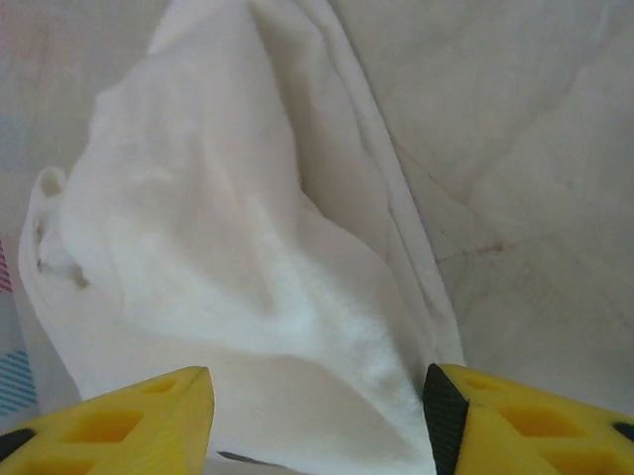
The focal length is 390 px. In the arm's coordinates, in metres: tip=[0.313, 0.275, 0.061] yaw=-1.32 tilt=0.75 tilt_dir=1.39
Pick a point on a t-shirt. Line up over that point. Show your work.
T-shirt: pixel (218, 228)
Spot straight below the gripper: (356, 361)
Gap right in the image: about -0.039 m
Gap up in the image: about 0.035 m
Image right, in the arm's axes = (cos(yaw), sin(yaw)) = (cos(-1.32), sin(-1.32)) = (0.248, -0.969)
Image up, in the arm's axes = (-sin(yaw), cos(yaw)) = (0.969, 0.248)
Move = gap right * image right + gap up * image up = -0.039 * (0.248, -0.969) + 0.035 * (0.969, 0.248) = (0.024, 0.046) m
Target = tip + move = (0.313, 0.275) + (0.024, 0.046) = (0.337, 0.321) m
Length of the move = sqrt(0.024^2 + 0.046^2) = 0.052 m
Lined up before moving (within 0.02 m)? 0.052 >= 0.02, so no
